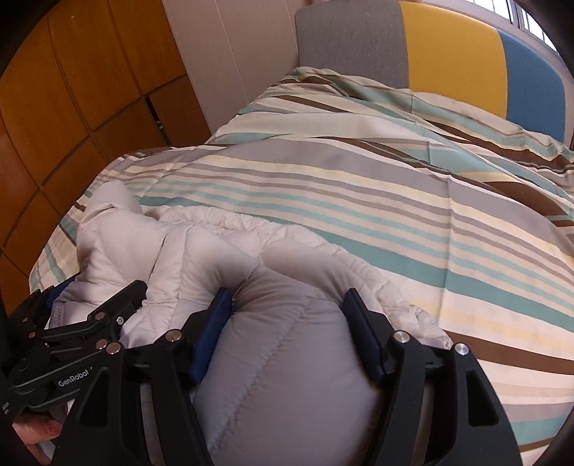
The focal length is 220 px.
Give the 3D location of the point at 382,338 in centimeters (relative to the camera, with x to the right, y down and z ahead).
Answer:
(3.6, 3.7, 7.3)

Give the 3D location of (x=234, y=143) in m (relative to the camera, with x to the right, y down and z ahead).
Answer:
(-0.070, -0.128, 0.267)

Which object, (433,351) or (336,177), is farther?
(336,177)

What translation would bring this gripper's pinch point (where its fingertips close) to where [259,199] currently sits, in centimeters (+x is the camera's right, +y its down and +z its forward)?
(-2.5, -7.2, 6.0)

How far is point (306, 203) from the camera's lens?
0.177 meters

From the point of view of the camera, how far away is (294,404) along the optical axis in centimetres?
6.3

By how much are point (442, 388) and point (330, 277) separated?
8.1 centimetres

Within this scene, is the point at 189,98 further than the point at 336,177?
Yes

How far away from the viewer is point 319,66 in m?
0.594

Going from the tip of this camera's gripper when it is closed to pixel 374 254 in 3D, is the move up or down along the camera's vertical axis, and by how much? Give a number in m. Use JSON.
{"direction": "up", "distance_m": 0.027}

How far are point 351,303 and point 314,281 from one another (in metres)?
0.026

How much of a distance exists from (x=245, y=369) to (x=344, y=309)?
55 mm

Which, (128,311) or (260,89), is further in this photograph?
(260,89)

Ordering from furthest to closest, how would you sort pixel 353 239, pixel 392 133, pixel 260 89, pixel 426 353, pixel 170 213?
pixel 260 89
pixel 392 133
pixel 170 213
pixel 353 239
pixel 426 353

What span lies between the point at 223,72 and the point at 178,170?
4.197 feet

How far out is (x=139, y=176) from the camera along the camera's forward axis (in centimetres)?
27.5

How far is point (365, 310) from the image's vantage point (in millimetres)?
90

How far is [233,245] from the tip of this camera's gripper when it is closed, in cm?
4.7

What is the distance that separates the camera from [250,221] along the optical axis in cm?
15.2

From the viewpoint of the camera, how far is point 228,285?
121mm

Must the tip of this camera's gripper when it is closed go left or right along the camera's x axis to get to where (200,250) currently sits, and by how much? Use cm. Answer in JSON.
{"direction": "left", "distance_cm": 5.1}

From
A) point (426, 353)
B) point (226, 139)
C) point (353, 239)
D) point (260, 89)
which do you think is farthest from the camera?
point (260, 89)

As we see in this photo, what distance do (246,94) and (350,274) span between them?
1406mm

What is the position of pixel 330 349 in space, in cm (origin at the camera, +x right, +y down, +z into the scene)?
(1.8, 4.5, 8.3)

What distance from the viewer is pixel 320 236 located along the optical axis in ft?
0.475

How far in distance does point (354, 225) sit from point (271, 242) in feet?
0.207

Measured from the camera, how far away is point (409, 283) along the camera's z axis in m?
0.122
